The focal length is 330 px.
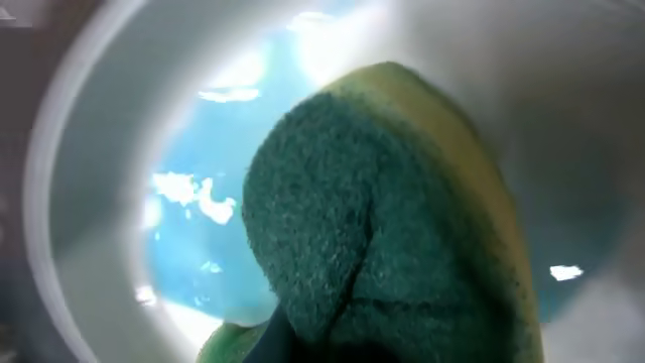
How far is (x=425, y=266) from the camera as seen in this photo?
7.1cm

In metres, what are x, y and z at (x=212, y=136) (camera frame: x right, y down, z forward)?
(-0.031, -0.013, 0.092)

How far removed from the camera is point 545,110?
0.260 ft

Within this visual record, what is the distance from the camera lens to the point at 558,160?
83mm

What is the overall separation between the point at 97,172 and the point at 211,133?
1.44 inches

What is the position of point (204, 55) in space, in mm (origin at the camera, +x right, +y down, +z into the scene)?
(-30, -32, 83)

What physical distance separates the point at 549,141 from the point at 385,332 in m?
0.062

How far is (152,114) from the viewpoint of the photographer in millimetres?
89

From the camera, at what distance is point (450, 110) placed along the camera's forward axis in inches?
3.34

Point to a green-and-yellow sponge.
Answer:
[383,222]

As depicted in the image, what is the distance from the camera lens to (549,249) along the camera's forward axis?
9.2cm

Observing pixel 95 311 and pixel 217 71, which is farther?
pixel 95 311

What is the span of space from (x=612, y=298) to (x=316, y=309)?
0.084 meters

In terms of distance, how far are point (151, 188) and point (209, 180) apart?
19 millimetres

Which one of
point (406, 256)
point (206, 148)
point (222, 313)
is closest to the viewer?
point (406, 256)

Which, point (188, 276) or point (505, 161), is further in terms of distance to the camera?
point (188, 276)

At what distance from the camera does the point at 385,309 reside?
2.76 inches

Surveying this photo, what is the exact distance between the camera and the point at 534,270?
0.309ft
